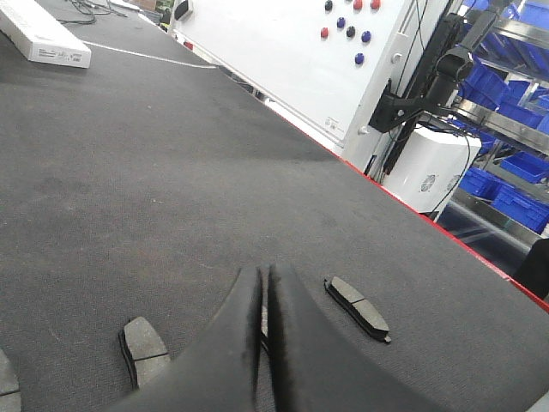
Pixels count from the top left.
The camera sees pixel (x=300, y=267) at a depth of 61.7 cm.
Out of pixel (x=167, y=44) and pixel (x=505, y=351), closest to the camera is pixel (x=505, y=351).
In this image, the depth of pixel (x=218, y=258) is roughly 56.7 cm.
The distance from the camera to pixel (x=61, y=278) comes out to 44.3 cm.
A string stretched from pixel (x=61, y=278) to pixel (x=167, y=44) would measure 141.3 cm.
The additional distance from the camera to pixel (x=457, y=317), beyond pixel (x=63, y=234), is 15.0 cm.
